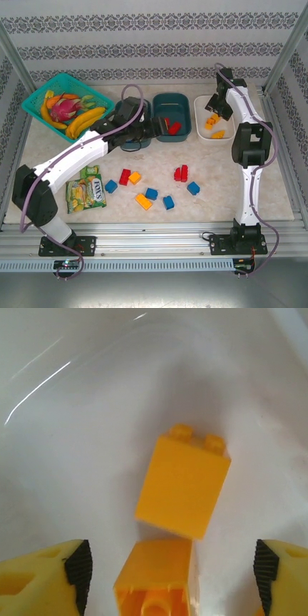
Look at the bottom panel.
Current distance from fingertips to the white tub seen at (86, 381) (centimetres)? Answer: The white tub seen at (86, 381) lies roughly 9.5 cm from the fingertips.
